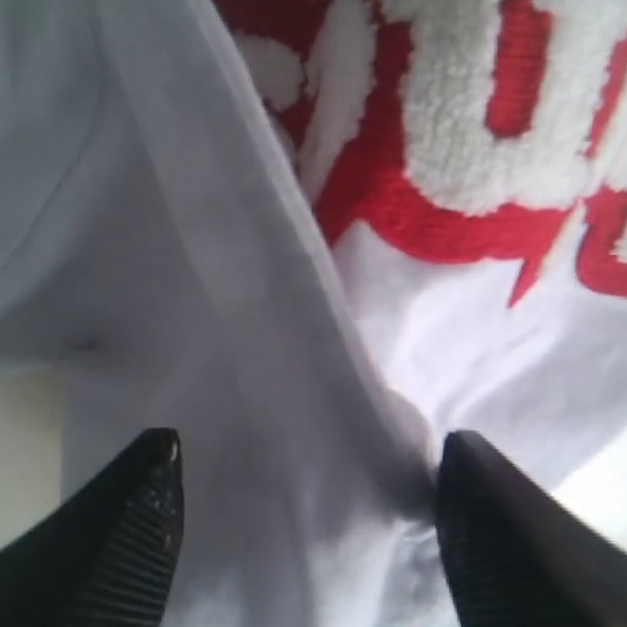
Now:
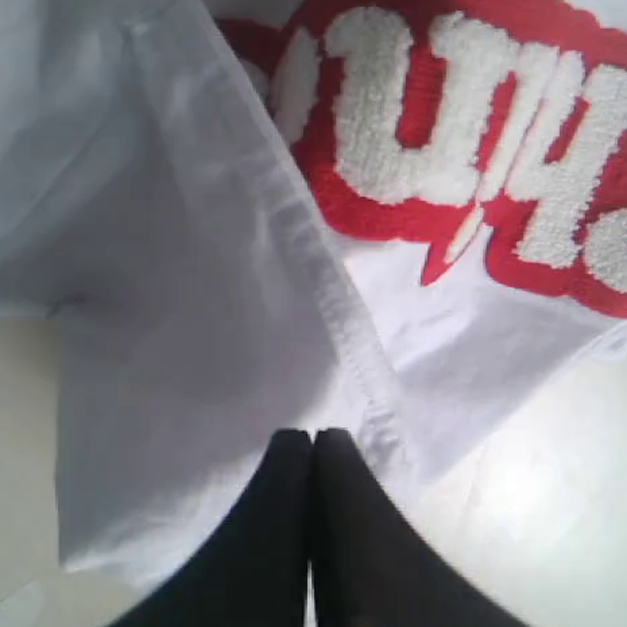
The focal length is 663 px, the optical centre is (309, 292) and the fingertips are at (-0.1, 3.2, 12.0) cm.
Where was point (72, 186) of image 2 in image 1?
[65, 219]
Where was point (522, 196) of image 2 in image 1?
[625, 183]
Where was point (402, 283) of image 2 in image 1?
[487, 309]
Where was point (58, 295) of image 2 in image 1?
[64, 344]
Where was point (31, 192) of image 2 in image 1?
[13, 226]
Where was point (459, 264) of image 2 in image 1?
[546, 275]
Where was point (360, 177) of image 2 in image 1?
[439, 182]
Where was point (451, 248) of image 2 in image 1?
[546, 260]
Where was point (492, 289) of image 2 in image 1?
[585, 298]
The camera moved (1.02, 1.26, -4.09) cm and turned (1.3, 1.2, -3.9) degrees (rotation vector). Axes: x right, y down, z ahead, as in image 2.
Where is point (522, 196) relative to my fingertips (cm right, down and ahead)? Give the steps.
In image 1: (625, 183)
Lens distortion: small
Corrected for the turn = (625, 183) rotated by (-1.3, -1.2, 3.9) degrees = (613, 220)
Parallax in x = 613 - 522 = 91 px
Pixels from centre = 613 - 309 = 304 px
Depth = (focal length * move right - pixels from centre * move ahead) / parallax = (663 * 1.02 - 304 * (-4.09)) / 91 = (676.26 - (-1243.36)) / 91 = 1919.62 / 91 = 21.1 cm
Right of the camera = (x - centre x) * depth / focal length = (522 - 309) * 21.1 / 663 = 6.8 cm
Down from the camera = (y - centre y) * depth / focal length = (196 - 292) * 21.1 / 663 = -3.1 cm
Offset = (right, down, depth) - fingertips = (6.8, -3.1, 21.1) - (-0.1, 3.2, 12.0) = (6.9, -6.3, 9.1) cm
Would the fingertips close on that exact spot? no
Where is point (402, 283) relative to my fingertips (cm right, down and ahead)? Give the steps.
In image 1: (487, 309)
Lens distortion: small
Corrected for the turn = (487, 309) rotated by (-1.3, -1.2, 3.9) degrees = (470, 335)
Parallax in x = 470 - 402 = 68 px
Pixels from centre = 470 - 309 = 161 px
Depth = (focal length * move right - pixels from centre * move ahead) / parallax = (663 * 1.02 - 161 * (-4.09)) / 68 = (676.26 - (-658.49)) / 68 = 1334.75 / 68 = 19.6 cm
Right of the camera = (x - centre x) * depth / focal length = (402 - 309) * 19.6 / 663 = 2.7 cm
Down from the camera = (y - centre y) * depth / focal length = (283 - 292) * 19.6 / 663 = -0.3 cm
Offset = (right, down, depth) - fingertips = (2.7, -0.3, 19.6) - (-0.1, 3.2, 12.0) = (2.8, -3.5, 7.6) cm
Would the fingertips close on that exact spot? no
